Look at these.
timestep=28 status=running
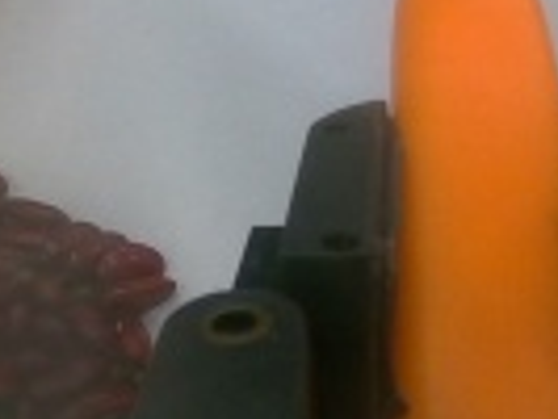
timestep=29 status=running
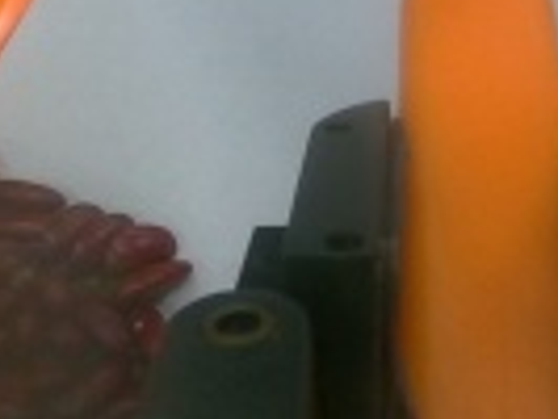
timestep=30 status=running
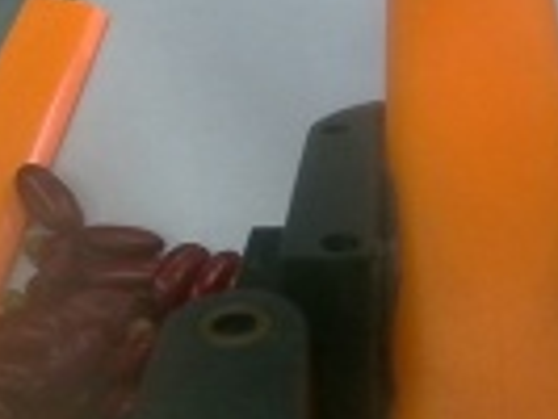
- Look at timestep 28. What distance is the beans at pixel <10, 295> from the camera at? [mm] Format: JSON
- {"answer_mm": 189}
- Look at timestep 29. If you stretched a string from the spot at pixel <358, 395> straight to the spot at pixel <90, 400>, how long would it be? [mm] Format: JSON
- {"answer_mm": 90}
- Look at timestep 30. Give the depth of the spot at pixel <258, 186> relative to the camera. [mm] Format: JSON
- {"answer_mm": 178}
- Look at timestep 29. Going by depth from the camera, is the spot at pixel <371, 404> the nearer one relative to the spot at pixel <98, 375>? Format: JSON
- {"answer": true}
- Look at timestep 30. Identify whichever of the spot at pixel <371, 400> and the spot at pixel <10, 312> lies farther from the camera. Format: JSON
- {"answer": "spot at pixel <10, 312>"}
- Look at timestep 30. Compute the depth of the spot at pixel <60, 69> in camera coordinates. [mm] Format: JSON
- {"answer_mm": 196}
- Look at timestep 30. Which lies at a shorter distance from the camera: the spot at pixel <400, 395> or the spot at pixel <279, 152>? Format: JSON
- {"answer": "spot at pixel <400, 395>"}
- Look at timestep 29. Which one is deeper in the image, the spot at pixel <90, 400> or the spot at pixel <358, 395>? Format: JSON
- {"answer": "spot at pixel <90, 400>"}
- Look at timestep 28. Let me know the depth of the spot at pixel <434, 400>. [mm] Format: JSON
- {"answer_mm": 80}
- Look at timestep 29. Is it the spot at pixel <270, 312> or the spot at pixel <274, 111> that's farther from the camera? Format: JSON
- {"answer": "spot at pixel <274, 111>"}
